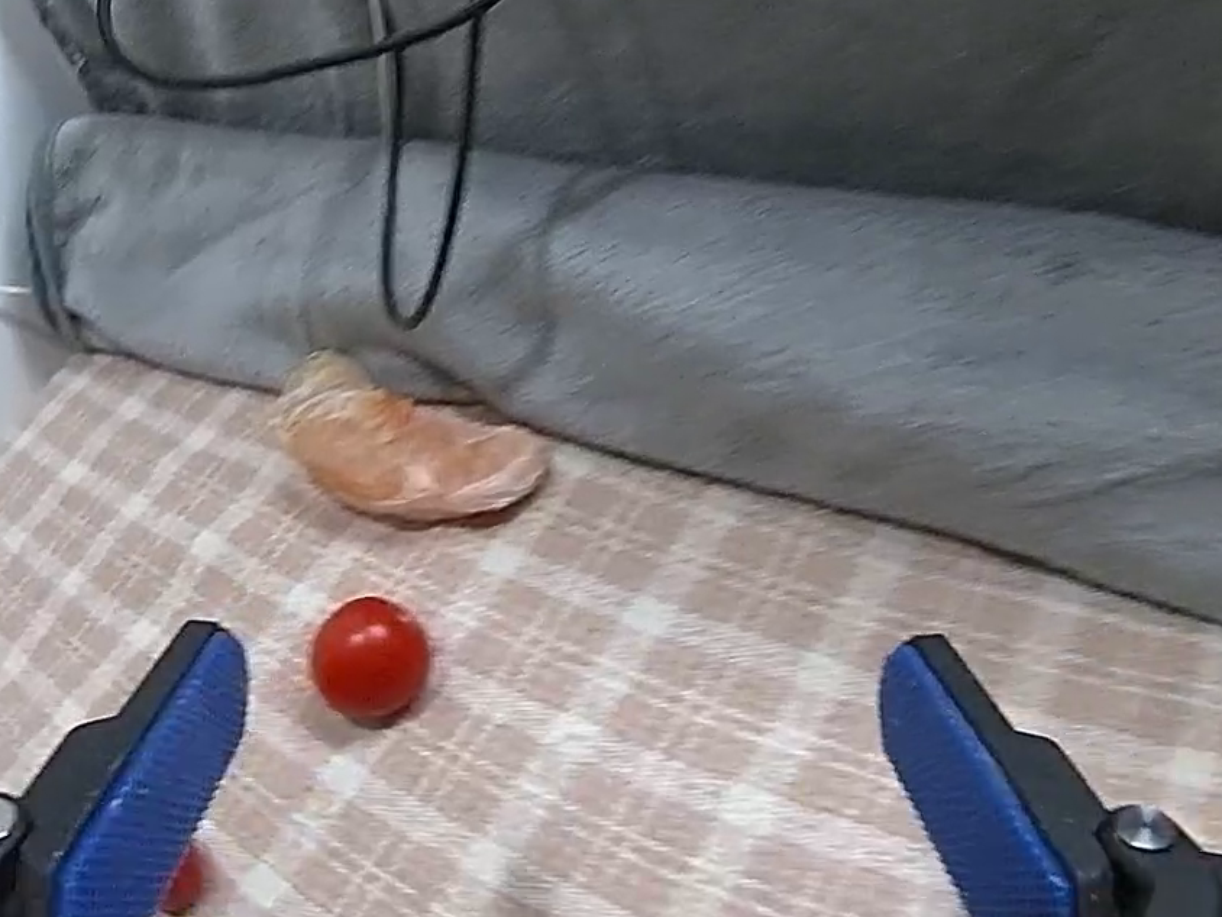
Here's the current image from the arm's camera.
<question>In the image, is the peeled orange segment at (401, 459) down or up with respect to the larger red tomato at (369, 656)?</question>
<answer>up</answer>
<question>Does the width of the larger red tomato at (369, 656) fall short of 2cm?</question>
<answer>no</answer>
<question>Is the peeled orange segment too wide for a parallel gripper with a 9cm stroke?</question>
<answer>no</answer>
